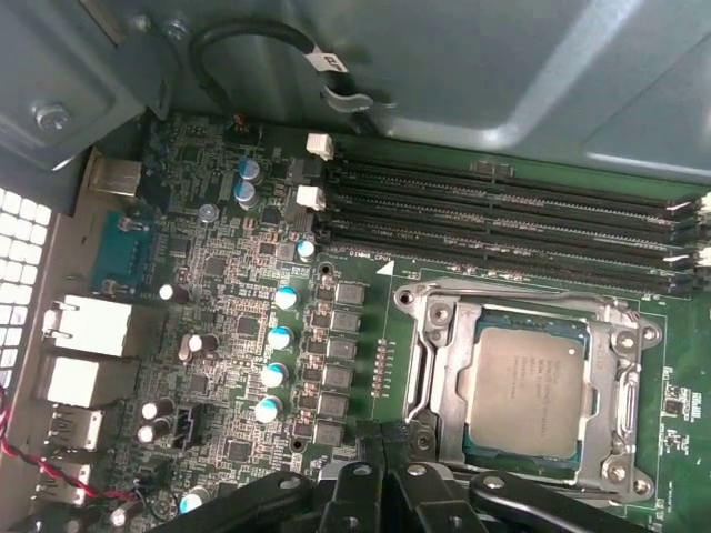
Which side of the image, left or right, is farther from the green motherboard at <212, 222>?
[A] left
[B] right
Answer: B
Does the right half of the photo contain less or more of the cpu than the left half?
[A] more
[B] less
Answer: A
